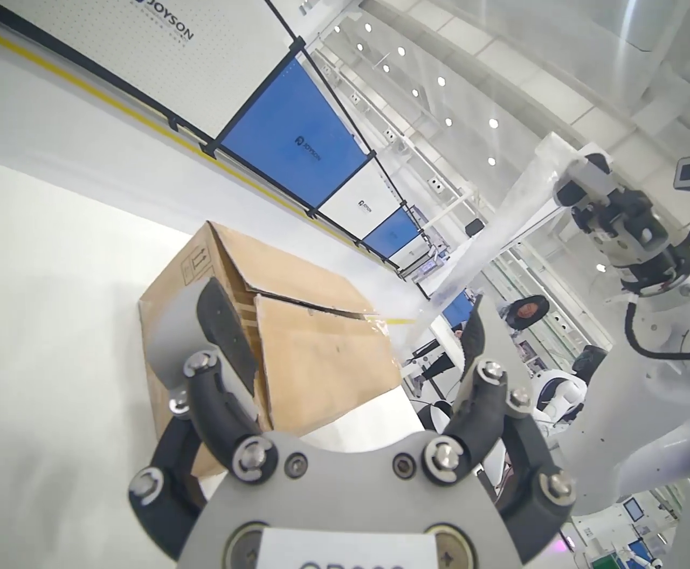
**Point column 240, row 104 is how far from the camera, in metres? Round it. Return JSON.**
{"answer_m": 1.92}

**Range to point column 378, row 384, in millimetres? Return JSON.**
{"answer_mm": 369}

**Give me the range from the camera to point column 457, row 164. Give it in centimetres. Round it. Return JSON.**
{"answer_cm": 637}

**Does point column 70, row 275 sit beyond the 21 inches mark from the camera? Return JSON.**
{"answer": false}

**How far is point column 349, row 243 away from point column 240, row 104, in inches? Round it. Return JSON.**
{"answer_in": 93}

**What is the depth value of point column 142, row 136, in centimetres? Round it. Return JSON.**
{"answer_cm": 151}

